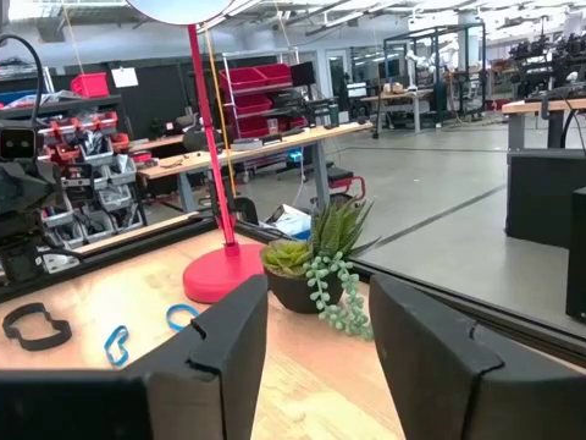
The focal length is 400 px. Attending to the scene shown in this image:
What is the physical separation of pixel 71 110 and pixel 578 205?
2.408 meters

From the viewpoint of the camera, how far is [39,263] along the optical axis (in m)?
0.652

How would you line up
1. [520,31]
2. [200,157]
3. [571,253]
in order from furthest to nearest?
[520,31] > [200,157] > [571,253]

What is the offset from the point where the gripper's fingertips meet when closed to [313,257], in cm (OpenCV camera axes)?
(1.5, 2.3, 33.4)

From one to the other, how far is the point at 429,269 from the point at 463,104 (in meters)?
3.650

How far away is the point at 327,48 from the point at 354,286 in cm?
516.9

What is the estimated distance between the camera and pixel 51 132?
198.2 cm

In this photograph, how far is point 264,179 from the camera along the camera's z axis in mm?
4845

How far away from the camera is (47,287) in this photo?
64.6 cm

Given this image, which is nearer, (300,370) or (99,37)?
(300,370)

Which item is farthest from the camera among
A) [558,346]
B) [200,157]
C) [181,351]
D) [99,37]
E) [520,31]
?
[520,31]

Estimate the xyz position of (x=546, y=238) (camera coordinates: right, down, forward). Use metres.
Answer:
(1.510, 0.113, 2.389)

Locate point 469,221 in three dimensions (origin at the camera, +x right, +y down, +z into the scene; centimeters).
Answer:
(124.8, 1.3, 283.3)

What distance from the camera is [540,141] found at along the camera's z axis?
106.48 inches

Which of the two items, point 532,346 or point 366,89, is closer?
point 532,346

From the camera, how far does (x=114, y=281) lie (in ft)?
2.085

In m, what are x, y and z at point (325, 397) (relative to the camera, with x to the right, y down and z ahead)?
(0.027, 0.151, 0.335)

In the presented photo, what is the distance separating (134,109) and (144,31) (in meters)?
0.935

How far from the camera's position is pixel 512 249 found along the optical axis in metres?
2.351

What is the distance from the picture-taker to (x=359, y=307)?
0.410 meters

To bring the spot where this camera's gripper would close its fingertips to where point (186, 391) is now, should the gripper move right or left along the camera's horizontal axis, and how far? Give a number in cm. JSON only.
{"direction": "left", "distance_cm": 1.9}

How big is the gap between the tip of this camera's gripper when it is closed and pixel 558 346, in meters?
0.331

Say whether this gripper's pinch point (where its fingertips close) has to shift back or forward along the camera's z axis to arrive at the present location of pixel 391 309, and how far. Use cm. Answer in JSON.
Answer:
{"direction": "back", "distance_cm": 2.0}

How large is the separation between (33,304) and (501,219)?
9.472ft

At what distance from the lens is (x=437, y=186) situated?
3698 millimetres

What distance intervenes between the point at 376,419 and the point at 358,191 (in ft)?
11.638

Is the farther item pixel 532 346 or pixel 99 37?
pixel 99 37
